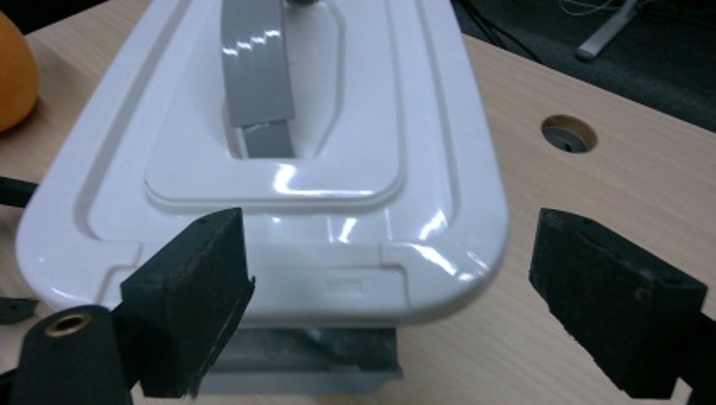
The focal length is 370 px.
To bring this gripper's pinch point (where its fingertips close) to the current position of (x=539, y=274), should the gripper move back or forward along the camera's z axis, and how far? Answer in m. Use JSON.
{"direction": "back", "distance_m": 0.019}

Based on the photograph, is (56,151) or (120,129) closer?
(120,129)

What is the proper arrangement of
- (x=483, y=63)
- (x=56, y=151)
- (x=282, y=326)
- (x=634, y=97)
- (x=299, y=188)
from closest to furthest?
(x=282, y=326) < (x=299, y=188) < (x=56, y=151) < (x=483, y=63) < (x=634, y=97)

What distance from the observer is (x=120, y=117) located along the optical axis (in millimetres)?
160

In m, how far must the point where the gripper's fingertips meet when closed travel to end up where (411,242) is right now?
0.015

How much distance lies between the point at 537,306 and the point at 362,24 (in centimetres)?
21.0

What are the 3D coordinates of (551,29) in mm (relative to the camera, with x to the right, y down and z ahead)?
(856, -763, 1609)

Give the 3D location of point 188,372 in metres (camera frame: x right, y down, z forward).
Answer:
(-0.031, 0.031, 0.066)

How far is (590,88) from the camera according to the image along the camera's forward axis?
1.235 feet

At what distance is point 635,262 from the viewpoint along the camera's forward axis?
68 millimetres

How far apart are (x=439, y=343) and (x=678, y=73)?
1.811 meters

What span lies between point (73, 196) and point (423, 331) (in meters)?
0.197

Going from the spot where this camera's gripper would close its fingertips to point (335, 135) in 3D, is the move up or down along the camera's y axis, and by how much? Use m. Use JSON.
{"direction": "up", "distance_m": 0.034}

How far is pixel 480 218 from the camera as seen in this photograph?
126 mm

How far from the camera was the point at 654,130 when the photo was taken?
342 mm

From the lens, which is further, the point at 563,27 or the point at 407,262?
the point at 563,27

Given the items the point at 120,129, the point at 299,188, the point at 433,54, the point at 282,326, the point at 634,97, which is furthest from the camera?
the point at 634,97

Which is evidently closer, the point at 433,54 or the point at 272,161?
the point at 272,161

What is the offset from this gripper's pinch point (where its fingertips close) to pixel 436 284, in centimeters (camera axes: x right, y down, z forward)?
(1.6, 1.9, 0.1)

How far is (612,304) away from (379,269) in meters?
0.064

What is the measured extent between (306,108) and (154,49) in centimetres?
9.2

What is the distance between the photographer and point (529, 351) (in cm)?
22.8

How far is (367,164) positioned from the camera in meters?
0.145

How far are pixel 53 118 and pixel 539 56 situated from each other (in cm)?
163.3

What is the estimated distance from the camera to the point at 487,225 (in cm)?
12.4

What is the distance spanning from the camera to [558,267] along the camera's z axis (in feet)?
0.282

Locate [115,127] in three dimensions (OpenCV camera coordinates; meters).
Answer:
(-0.104, -0.032, 0.157)
